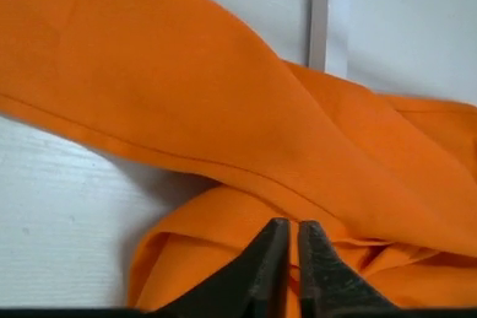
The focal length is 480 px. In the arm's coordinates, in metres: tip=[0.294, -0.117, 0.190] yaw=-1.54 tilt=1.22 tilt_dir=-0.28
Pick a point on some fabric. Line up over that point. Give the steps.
Fabric: at (49, 26)
Going straight down, the gripper lands at: (107, 252)
Gap right in the picture ≈ -0.047 m
Gap up in the picture ≈ 0.124 m
Picture right, in the arm's axes = (cos(yaw), sin(yaw)) = (cos(-1.54), sin(-1.54)) = (0.031, -1.000)
Picture up, in the arm's axes = (-sin(yaw), cos(yaw)) = (1.000, 0.031)
Move = gap right · picture right + gap up · picture up = -0.047 · (0.031, -1.000) + 0.124 · (1.000, 0.031) = (0.123, 0.051) m
New position = tip + move = (0.294, -0.117) + (0.123, 0.051) = (0.417, -0.066) m
Distance to move = √(0.123² + 0.051²) = 0.133 m
Lined up before the move (within 0.02 m)? 0.133 ≥ 0.02, so no
